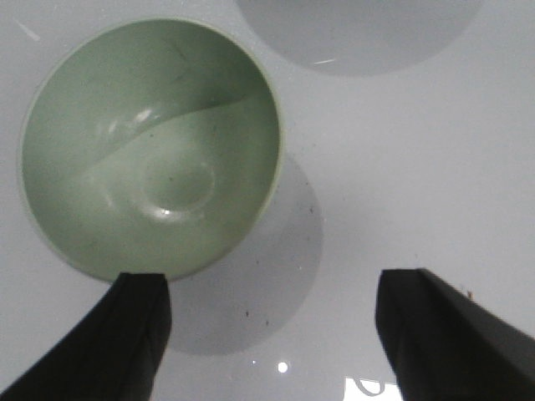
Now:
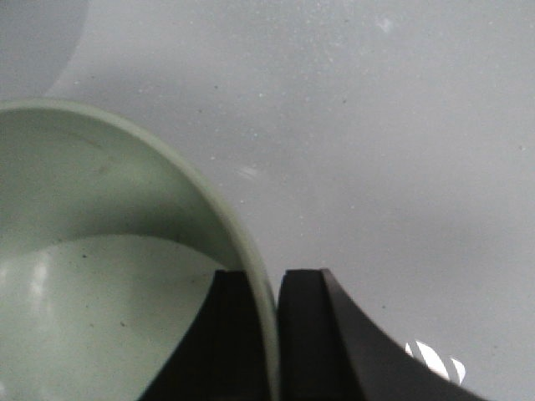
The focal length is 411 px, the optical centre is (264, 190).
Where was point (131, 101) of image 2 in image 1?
out of view
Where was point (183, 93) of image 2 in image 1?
out of view
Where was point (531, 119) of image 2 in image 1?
[145, 209]
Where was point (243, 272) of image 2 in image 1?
on the gripper
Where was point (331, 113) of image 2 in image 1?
[29, 236]
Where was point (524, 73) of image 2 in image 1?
[136, 183]
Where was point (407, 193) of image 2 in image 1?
[84, 274]
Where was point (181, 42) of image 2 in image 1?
out of view
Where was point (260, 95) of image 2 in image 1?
out of view
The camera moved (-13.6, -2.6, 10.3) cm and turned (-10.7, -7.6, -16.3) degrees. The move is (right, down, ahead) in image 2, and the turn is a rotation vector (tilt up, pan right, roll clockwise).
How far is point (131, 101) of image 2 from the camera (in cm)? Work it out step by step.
Match in image 1: out of view, so can't triangulate
Estimated depth ≈ 19.0 cm
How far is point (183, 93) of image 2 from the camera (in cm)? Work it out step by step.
Match in image 1: out of view, so can't triangulate
Estimated depth ≈ 18.5 cm
